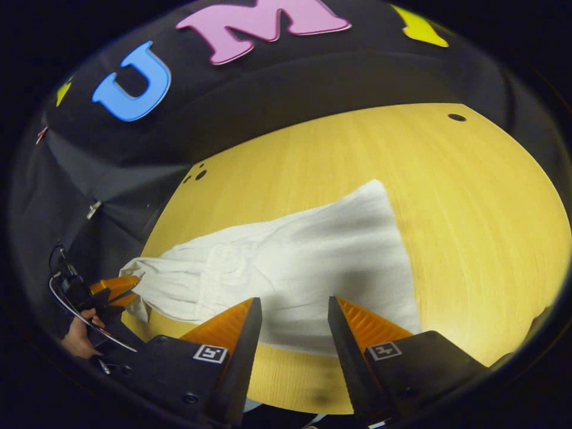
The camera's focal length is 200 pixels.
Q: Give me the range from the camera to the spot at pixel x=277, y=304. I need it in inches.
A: 8.4 inches
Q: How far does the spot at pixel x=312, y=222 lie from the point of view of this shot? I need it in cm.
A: 27.6 centimetres
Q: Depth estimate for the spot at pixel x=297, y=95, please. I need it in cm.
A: 45.4 centimetres
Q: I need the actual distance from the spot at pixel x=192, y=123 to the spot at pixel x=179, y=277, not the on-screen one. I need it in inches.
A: 21.8 inches
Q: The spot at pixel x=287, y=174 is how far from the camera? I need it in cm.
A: 42.6 centimetres
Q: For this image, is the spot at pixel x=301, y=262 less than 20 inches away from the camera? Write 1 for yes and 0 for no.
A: 1
